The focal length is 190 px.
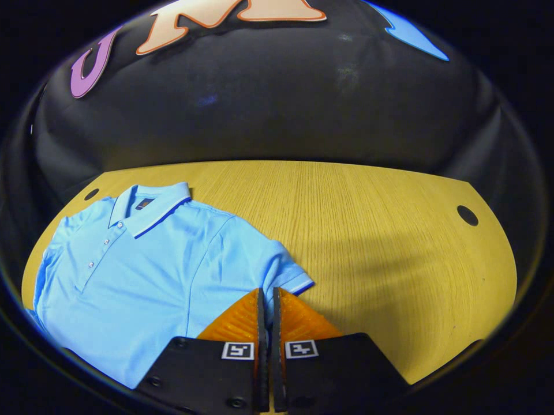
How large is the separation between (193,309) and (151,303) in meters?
0.054

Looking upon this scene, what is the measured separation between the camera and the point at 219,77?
0.233 meters

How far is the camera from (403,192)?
0.790 ft

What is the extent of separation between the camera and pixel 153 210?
0.242 metres

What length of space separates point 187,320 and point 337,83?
0.415m

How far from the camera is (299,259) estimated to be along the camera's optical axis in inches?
6.71

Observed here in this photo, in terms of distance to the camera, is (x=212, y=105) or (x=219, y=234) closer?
(x=219, y=234)

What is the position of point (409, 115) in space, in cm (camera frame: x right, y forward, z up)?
(25.8, 24.3, 20.3)

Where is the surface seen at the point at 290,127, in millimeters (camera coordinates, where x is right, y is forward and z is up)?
(25, 300, 162)

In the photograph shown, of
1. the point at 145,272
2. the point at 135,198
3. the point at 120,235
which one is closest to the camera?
the point at 145,272

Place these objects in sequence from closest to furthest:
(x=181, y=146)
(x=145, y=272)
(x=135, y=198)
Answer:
(x=145, y=272) < (x=135, y=198) < (x=181, y=146)

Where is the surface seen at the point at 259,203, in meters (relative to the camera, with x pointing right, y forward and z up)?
(-0.022, 0.236, 0.005)

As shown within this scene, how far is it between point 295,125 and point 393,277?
0.298 meters

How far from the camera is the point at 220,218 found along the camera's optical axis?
0.223 meters

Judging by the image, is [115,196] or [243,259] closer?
[243,259]

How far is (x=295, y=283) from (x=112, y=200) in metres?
0.381

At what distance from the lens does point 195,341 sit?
0.057 meters

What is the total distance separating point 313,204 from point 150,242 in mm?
224

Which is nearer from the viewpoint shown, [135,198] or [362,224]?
[362,224]

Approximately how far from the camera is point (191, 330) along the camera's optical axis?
11.5 centimetres

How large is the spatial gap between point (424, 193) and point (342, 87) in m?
0.243

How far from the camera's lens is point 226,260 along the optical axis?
177mm

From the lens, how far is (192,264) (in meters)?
0.178
